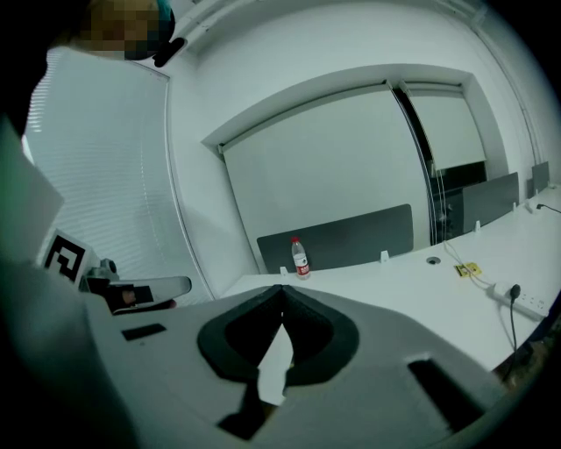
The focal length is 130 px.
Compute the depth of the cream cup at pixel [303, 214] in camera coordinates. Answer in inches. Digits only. not in view
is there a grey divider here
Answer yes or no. yes
